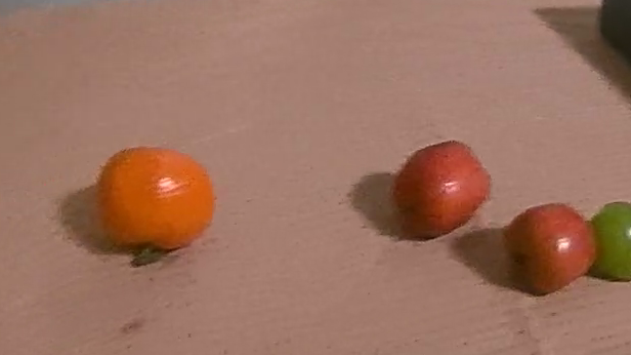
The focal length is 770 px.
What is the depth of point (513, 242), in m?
0.252
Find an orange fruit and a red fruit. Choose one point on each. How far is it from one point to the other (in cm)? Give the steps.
Orange fruit: pixel (158, 199), depth: about 25.7 cm
Red fruit: pixel (439, 189), depth: about 26.5 cm
Difference across the image: about 9.7 cm
Depth difference = 26.5 - 25.7 = 0.8 cm
Distance = sqrt(difference across the image^2 + depth difference^2) = sqrt(9.7^2 + 0.8^2) = 9.7 cm
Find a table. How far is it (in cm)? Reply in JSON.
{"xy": [279, 105], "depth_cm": 35.3}
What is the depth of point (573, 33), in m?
0.413
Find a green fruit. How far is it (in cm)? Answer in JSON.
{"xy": [624, 240], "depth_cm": 25.1}
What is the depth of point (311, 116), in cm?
34.4
